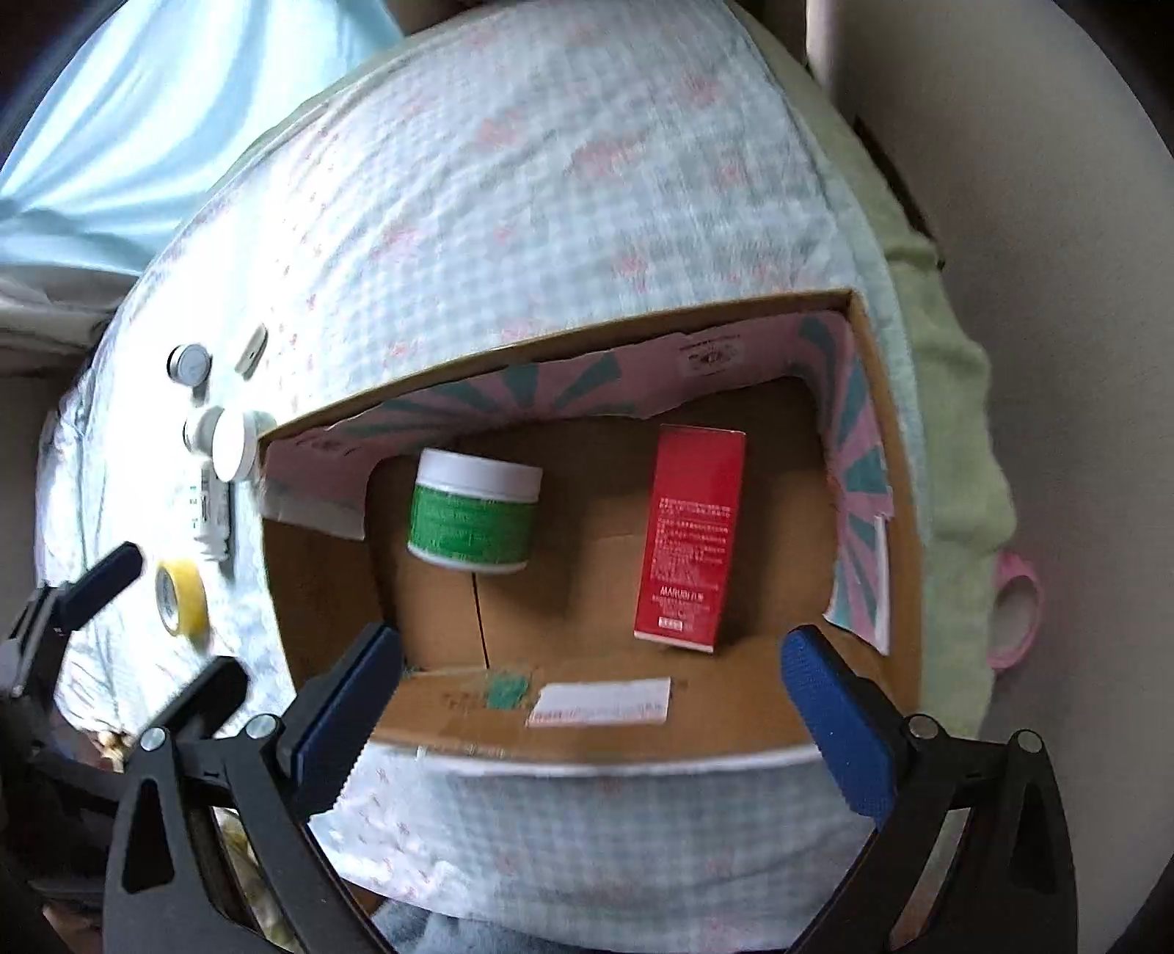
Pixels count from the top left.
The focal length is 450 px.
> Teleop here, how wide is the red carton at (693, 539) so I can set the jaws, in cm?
roughly 4 centimetres
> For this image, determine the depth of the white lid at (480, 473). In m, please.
roughly 0.21 metres
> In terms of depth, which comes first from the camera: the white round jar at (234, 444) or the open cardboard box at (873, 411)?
the open cardboard box
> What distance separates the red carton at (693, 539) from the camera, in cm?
roughly 20 centimetres
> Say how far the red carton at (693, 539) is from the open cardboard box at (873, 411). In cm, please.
roughly 10 centimetres
